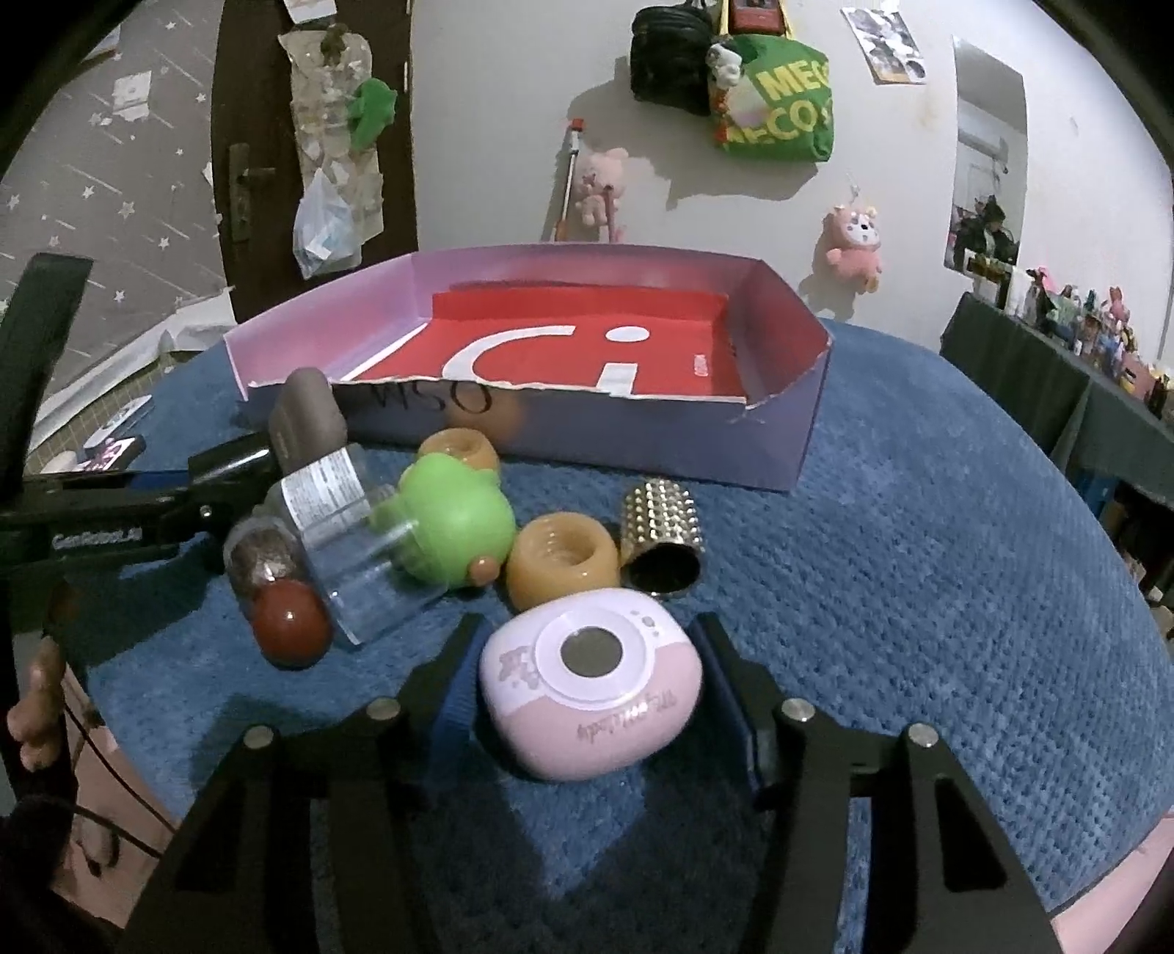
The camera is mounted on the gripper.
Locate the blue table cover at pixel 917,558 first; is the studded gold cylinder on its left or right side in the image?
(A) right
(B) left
(B) left
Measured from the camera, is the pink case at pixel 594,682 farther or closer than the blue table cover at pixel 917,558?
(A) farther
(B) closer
(B) closer
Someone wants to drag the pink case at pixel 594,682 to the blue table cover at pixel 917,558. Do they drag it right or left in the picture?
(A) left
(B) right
(B) right
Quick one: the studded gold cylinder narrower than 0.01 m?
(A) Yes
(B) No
(B) No
